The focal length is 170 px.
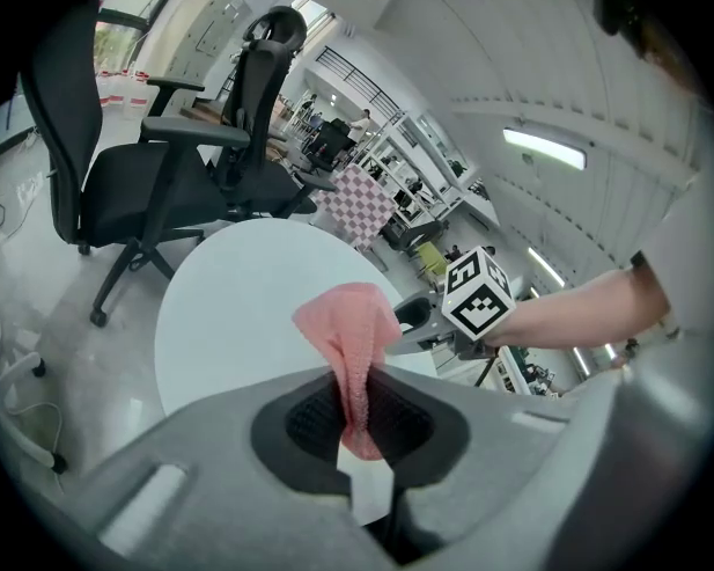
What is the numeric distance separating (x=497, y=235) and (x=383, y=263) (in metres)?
3.995

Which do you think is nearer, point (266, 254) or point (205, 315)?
point (205, 315)

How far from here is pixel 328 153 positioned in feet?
8.027

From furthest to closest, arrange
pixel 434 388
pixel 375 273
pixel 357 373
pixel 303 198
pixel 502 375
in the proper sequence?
pixel 502 375, pixel 303 198, pixel 375 273, pixel 357 373, pixel 434 388

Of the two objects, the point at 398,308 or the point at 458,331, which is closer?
the point at 458,331

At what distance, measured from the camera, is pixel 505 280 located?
186mm

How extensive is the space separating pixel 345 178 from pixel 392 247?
925 millimetres

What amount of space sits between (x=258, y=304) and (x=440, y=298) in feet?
0.825

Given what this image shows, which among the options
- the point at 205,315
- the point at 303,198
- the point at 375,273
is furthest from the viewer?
the point at 303,198

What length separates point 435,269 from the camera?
350.1 cm

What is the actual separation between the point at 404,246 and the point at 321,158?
2.045m

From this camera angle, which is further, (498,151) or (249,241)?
(498,151)

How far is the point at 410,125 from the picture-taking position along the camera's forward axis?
87.22 inches

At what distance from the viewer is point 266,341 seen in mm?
172

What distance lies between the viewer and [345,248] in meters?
0.430

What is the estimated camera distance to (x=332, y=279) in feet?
1.064

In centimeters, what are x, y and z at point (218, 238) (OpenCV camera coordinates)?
(-17.9, -6.1, 18.6)

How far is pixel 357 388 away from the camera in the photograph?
88 millimetres

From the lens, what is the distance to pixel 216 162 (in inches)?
20.56

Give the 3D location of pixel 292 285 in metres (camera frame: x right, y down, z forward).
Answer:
(-0.094, 0.000, 0.245)

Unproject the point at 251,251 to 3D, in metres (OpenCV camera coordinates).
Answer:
(-0.147, -0.046, 0.220)

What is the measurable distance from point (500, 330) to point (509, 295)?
6.3 cm

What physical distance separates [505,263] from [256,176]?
580.8 cm
